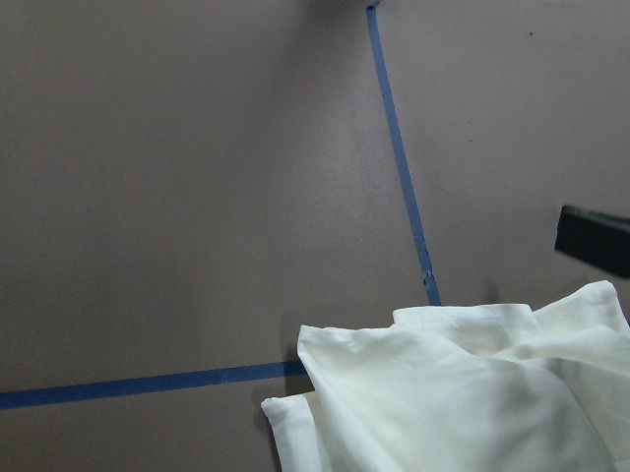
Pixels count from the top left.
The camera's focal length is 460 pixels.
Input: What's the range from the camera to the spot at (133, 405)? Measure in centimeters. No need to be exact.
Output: 29
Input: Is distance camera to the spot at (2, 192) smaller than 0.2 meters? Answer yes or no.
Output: no
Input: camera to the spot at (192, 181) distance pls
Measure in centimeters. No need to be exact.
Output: 36
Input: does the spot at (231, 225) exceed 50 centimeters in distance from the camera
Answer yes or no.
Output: no
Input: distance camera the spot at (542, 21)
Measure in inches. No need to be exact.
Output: 21
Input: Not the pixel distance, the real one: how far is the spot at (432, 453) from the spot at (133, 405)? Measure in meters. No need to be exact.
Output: 0.20
